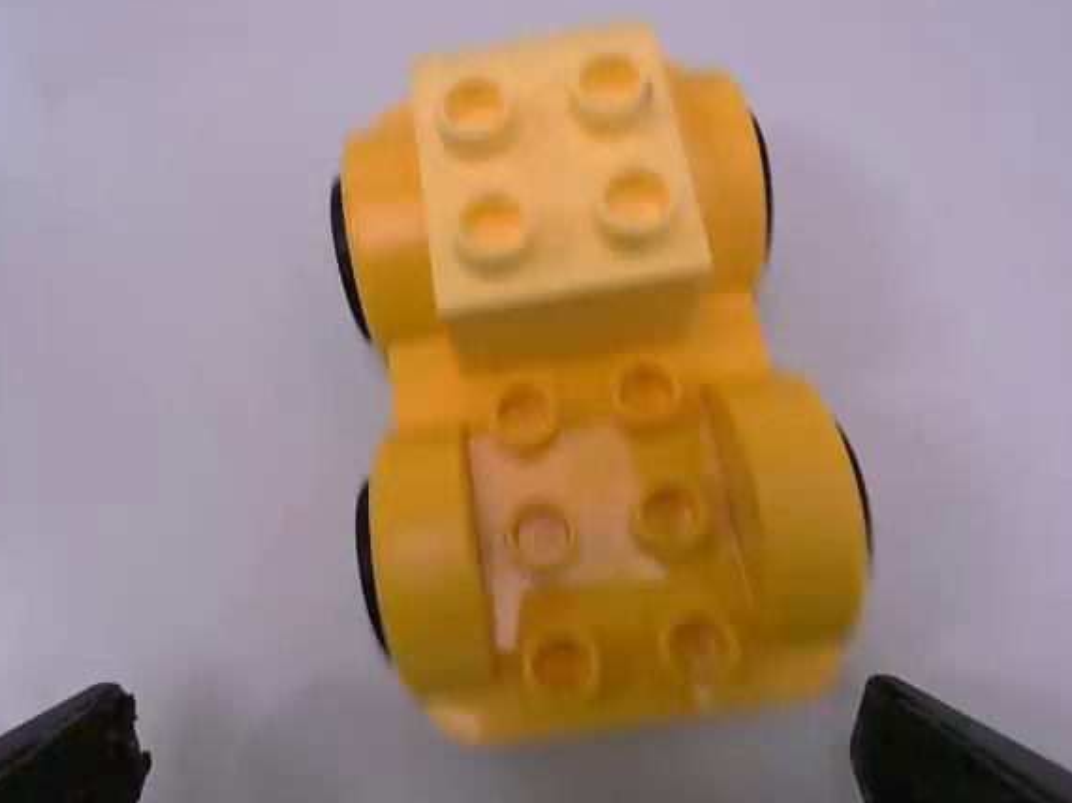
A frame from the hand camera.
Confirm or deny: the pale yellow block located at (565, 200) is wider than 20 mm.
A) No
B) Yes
B) Yes
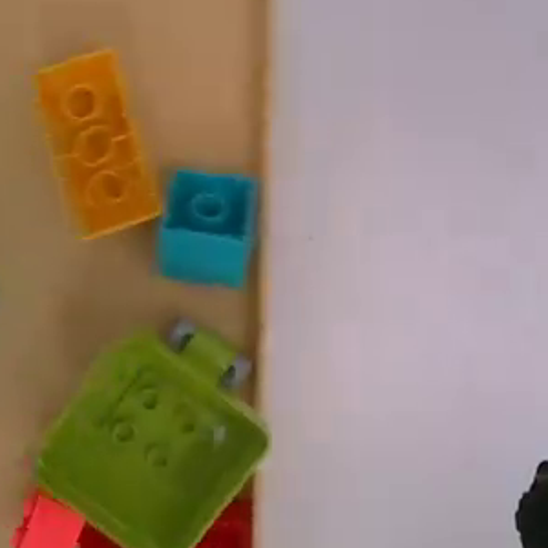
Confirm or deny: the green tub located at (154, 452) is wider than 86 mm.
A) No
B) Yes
A) No
